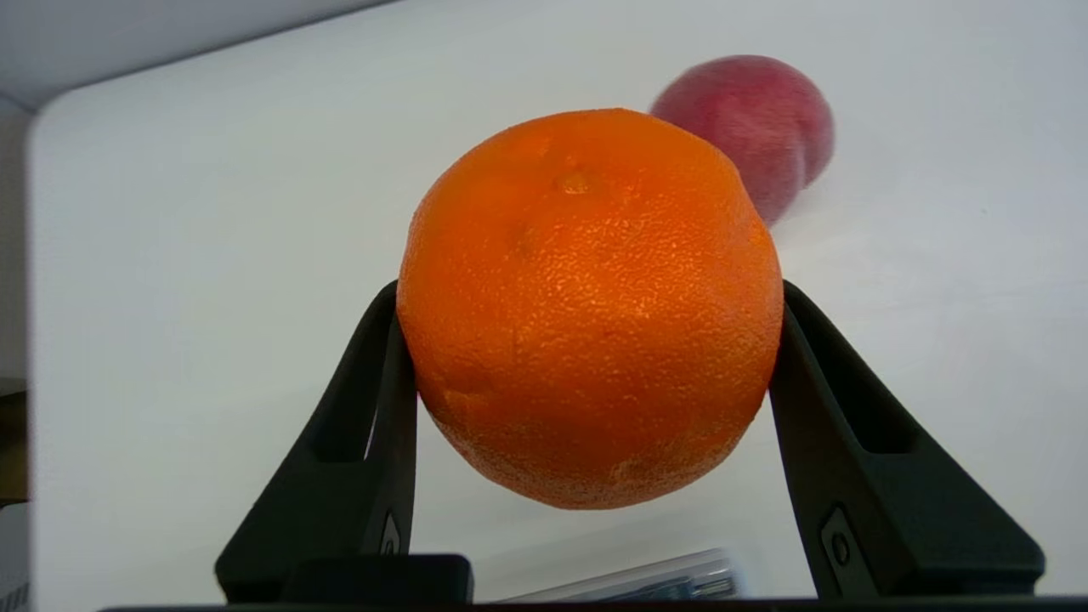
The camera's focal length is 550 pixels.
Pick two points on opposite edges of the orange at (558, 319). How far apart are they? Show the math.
Physical size ~ 6.4 cm
Edge pixels: (412, 362), (776, 256)
Apparent size = sqrt((776 - 412)**2 + (362 - 256)**2) = 379 px
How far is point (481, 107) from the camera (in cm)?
28.1
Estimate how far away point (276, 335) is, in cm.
26.3
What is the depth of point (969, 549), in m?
0.06
